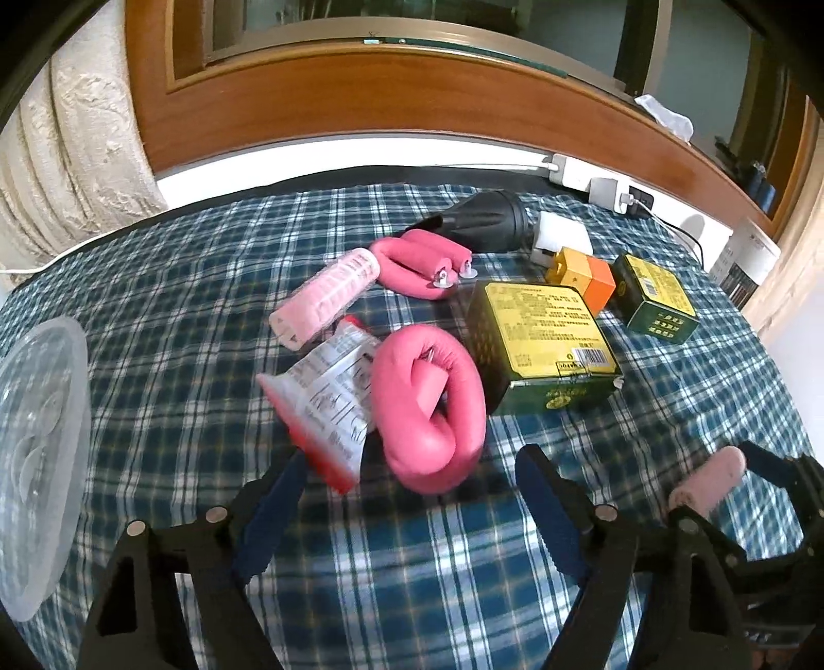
Prompt: Let me know the depth of the knotted pink foam curler at x=413, y=270. (in m)
Response: roughly 0.190 metres

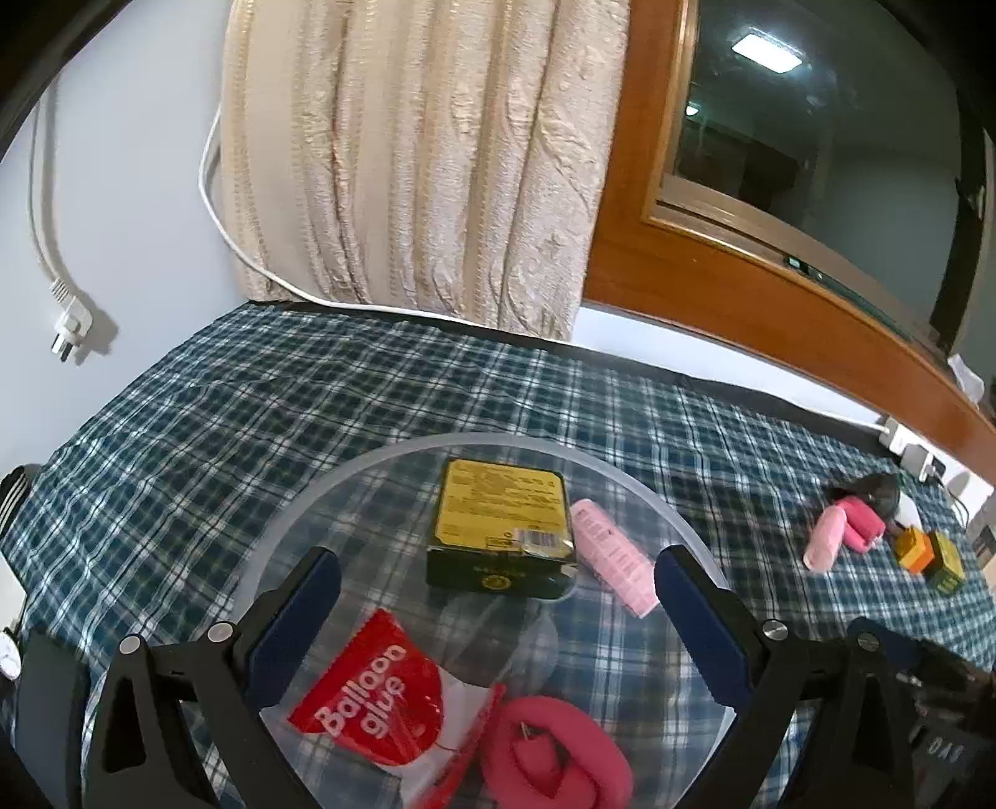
Prompt: Let me know the depth of the cloth at x=264, y=417. (in m)
Response: roughly 0.259 metres

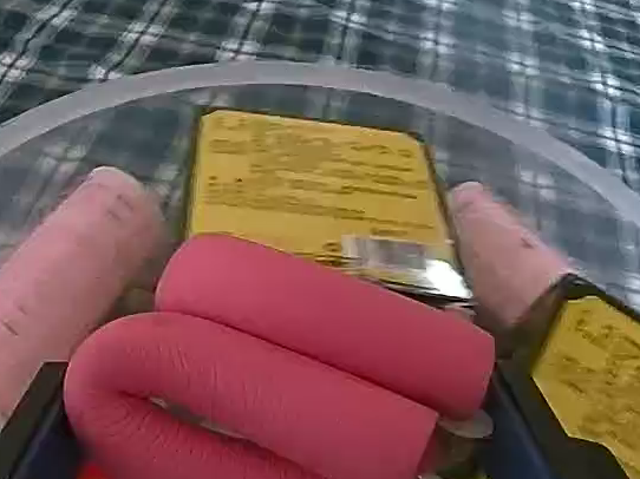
Prompt: Let me know the depth of the pink foam roll at x=64, y=276. (in m)
Response: roughly 0.160 metres

